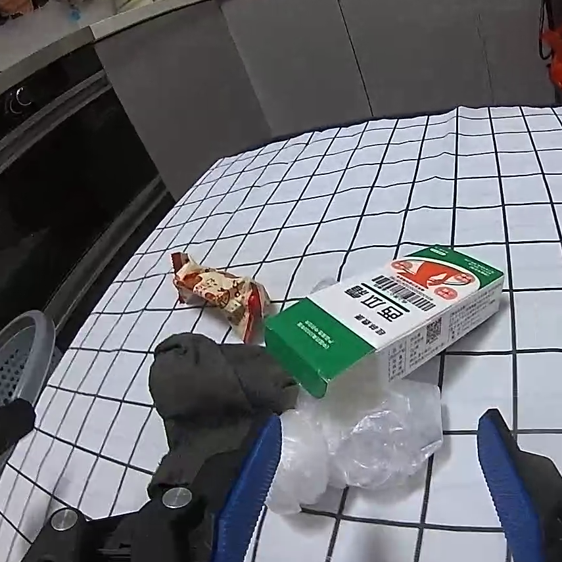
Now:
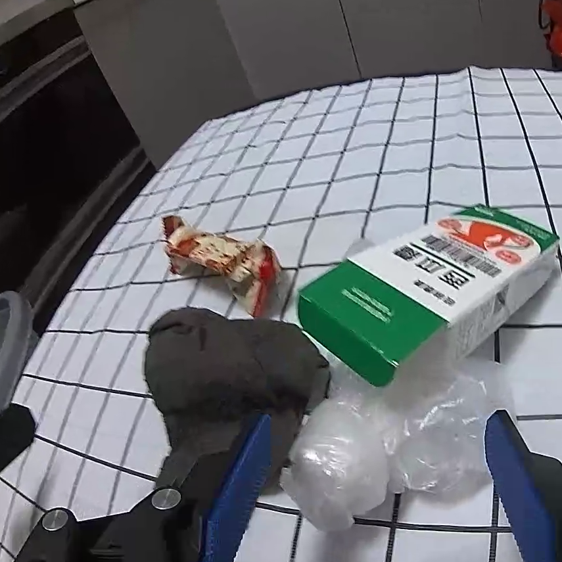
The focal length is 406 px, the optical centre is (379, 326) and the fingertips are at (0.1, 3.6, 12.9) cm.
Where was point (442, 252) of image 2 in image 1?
[386, 290]
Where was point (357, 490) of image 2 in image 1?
[300, 481]
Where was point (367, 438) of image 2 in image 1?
[311, 440]
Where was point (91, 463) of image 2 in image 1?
[102, 461]
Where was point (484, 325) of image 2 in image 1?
[417, 351]
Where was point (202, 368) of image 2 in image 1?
[195, 383]
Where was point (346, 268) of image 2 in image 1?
[303, 304]
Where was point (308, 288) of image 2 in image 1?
[272, 320]
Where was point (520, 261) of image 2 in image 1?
[456, 296]
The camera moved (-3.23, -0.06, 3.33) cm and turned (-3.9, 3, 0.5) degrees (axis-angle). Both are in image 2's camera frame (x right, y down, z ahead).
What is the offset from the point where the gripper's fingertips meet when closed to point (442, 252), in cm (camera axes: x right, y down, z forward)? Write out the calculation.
Same point in image 1: (386, 290)
Lens distortion: small
With the camera's turn undone = (386, 290) rotated by (3.9, -3, -0.5) degrees = (364, 262)
Disparity in x = 364 - 442 = -78 px
Pixels from centre = 364 - 379 = -15 px
Depth = (focal length * move right - pixels from centre * move ahead) / disparity = (406 * (-3.23) - (-15) * 3.33) / (-78) = (-1311.38 - (-49.95)) / (-78) = -1261.43 / (-78) = 16.2 cm
Right of the camera ~ 2.6 cm
Down from the camera ~ -3.1 cm
Offset = (right, down, depth) - fingertips = (2.6, -3.1, 16.2) - (0.1, 3.6, 12.9) = (2.5, -6.7, 3.3) cm
Would the fingertips close on that exact spot? no
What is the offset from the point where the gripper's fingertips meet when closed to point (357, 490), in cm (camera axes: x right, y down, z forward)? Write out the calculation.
Same point in image 1: (300, 481)
Lens distortion: significant, but it mostly cancels in the depth
With the camera's turn undone = (300, 481) rotated by (3.9, -3, -0.5) degrees = (281, 452)
Disparity in x = 281 - 357 = -76 px
Pixels from centre = 281 - 379 = -98 px
Depth = (focal length * move right - pixels from centre * move ahead) / disparity = (406 * (-3.23) - (-98) * 3.33) / (-76) = (-1311.38 - (-326.34)) / (-76) = -985.04 / (-76) = 13.0 cm
Right of the camera ~ -0.7 cm
Down from the camera ~ 5.5 cm
Offset = (right, down, depth) - fingertips = (-0.7, 5.5, 13.0) - (0.1, 3.6, 12.9) = (-0.8, 1.9, 0.1) cm
Would the fingertips close on that exact spot? maybe
